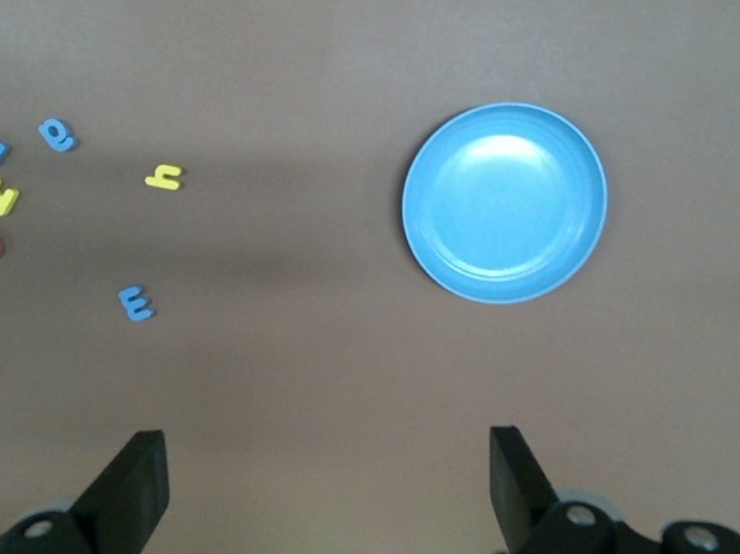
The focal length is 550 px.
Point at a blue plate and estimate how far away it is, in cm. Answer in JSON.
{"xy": [506, 197], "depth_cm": 54.4}
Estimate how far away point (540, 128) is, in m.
0.524
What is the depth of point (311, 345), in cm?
59.1
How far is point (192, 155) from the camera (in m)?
0.546
